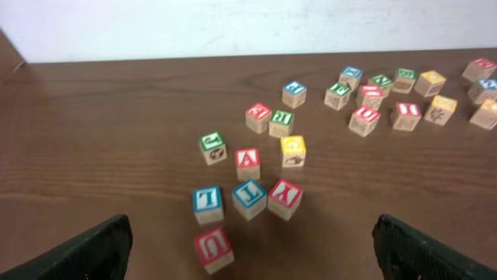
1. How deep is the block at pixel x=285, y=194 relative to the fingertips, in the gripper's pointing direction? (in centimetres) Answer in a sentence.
The forward offset of the block at pixel x=285, y=194 from the gripper's fingertips along the tool axis is 16.1 centimetres.
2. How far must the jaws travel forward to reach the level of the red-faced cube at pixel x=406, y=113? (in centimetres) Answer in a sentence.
Only counting the approach direction, the red-faced cube at pixel x=406, y=113 is forward of the fingertip plane by 27.9 centimetres.
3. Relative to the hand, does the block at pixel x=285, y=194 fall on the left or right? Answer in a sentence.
Aligning the TCP with the block at pixel x=285, y=194 requires a shift to the right.
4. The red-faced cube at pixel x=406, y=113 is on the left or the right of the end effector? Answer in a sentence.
The lateral correction needed for the red-faced cube at pixel x=406, y=113 is to the right.
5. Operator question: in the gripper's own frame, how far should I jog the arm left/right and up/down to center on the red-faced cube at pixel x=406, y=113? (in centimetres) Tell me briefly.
Move 23.0 centimetres right and 5.5 centimetres down.
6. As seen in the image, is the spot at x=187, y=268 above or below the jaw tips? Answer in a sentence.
The spot at x=187, y=268 appears below the jaw tips in the image.
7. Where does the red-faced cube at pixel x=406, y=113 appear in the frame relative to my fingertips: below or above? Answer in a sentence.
In the frame, the red-faced cube at pixel x=406, y=113 is above the fingertips.
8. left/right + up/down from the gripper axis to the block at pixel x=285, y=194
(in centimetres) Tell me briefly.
The gripper should go 4.0 centimetres right and 11.0 centimetres down.
